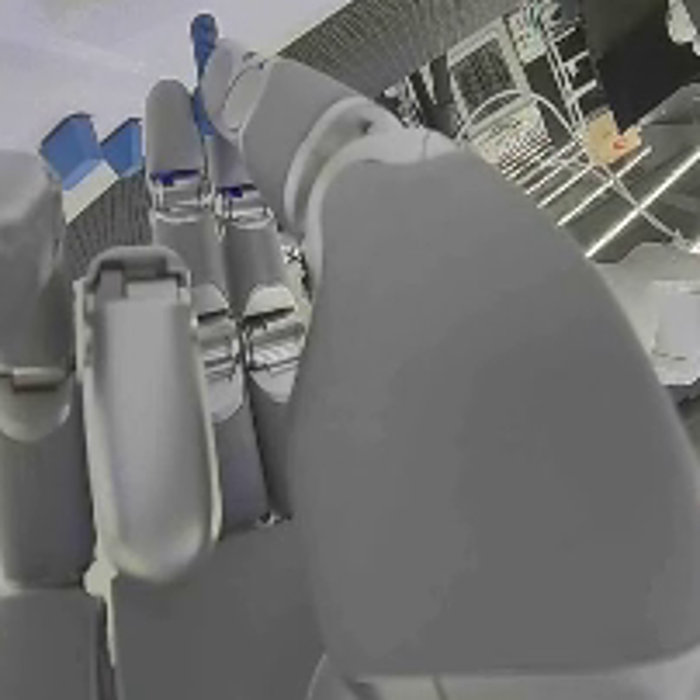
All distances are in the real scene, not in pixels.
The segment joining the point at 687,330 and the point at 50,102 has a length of 0.52 meters.
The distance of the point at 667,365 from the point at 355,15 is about 0.42 meters.
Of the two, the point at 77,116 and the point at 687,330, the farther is the point at 687,330.
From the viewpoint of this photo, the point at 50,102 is 0.13 meters away.
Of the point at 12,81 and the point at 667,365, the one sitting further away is the point at 667,365.
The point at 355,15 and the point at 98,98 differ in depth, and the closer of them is the point at 98,98.
